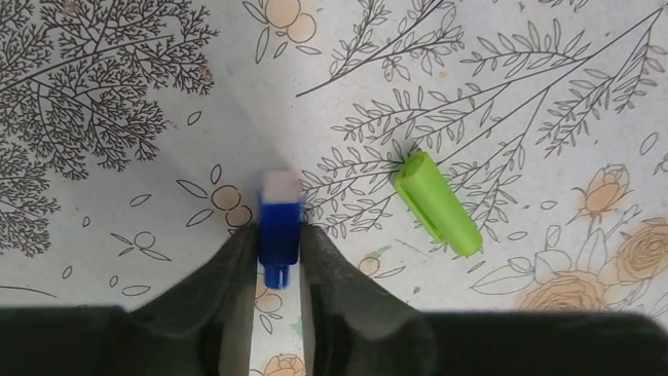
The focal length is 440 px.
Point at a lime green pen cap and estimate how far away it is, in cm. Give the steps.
Location: (427, 194)
Edge pixels: (419, 220), (455, 196)
Size in pixels = sqrt((455 - 419)^2 + (220 - 196)^2) = 43 px
Actual size ≈ 1.5 cm
Depth = focal length * actual size / size in pixels = 440 * 1.5 / 43 = 15.3 cm
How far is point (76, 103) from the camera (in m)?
0.13
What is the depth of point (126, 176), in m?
0.14
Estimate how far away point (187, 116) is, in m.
0.13
